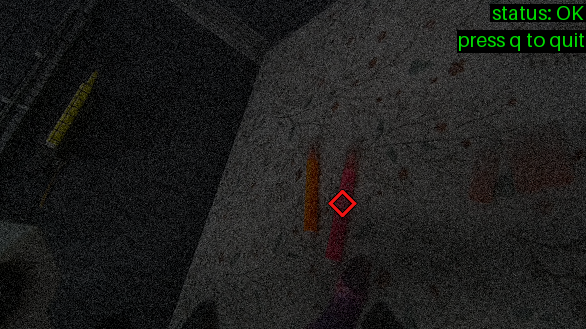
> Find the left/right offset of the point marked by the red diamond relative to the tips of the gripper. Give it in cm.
right 5.7 centimetres
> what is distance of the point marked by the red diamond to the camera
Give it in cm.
33.4 centimetres
